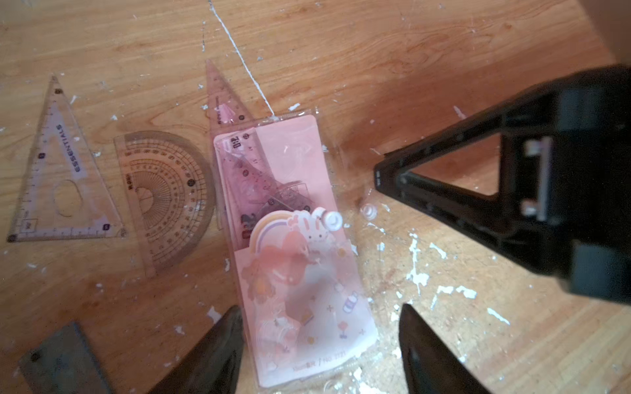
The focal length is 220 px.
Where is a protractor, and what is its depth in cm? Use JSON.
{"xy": [165, 168], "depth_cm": 16.2}
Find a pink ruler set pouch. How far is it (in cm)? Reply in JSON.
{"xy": [310, 322], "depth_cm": 14.2}
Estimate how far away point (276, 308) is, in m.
0.144
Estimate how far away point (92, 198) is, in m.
0.151
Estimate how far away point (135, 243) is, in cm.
14.8
